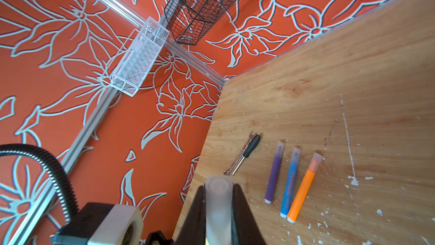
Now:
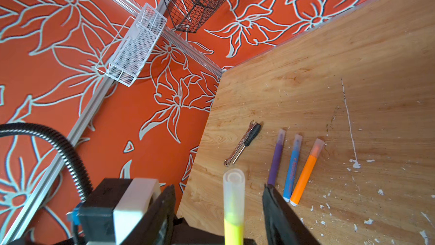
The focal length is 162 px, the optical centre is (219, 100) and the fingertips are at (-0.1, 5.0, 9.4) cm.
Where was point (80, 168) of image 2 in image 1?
[68, 189]
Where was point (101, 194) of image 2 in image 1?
[81, 221]
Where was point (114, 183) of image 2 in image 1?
[96, 209]
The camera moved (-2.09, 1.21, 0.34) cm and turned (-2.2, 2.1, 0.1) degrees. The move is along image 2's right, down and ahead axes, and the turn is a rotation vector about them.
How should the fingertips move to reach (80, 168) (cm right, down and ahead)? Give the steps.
In image 1: (68, 189)
Lens distortion: small
Without the rotation = (68, 189) rotated by (2.2, -2.1, -0.1) degrees = (60, 184)
Disparity in x = 60 - 80 = -20 px
Pixels from centre = 60 - 219 = -159 px
Depth = (focal length × move right - pixels from centre × move ahead) / disparity = (162 × (-2.09) - (-159) × 0.34) / (-20) = (-338.58 - (-54.06)) / (-20) = -284.52 / (-20) = 14.2 cm
Right of the camera ≈ -12.1 cm
Down from the camera ≈ 5.6 cm
Offset = (right, down, depth) - fingertips = (-12.1, 5.6, 14.2) - (-0.1, 5.0, 9.4) = (-12.0, 0.6, 4.8) cm
Between the fingers? no
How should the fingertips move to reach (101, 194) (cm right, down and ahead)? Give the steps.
In image 1: (81, 221)
Lens distortion: small
Without the rotation = (81, 221) rotated by (2.2, -2.1, -0.1) degrees = (75, 215)
Disparity in x = 75 - 101 = -26 px
Pixels from centre = 75 - 219 = -144 px
Depth = (focal length × move right - pixels from centre × move ahead) / disparity = (162 × (-2.09) - (-144) × 0.34) / (-26) = (-338.58 - (-48.96)) / (-26) = -289.62 / (-26) = 11.1 cm
Right of the camera ≈ -8.0 cm
Down from the camera ≈ 6.0 cm
Offset = (right, down, depth) - fingertips = (-8.0, 6.0, 11.1) - (-0.1, 5.0, 9.4) = (-7.9, 1.0, 1.7) cm
Between the fingers? no
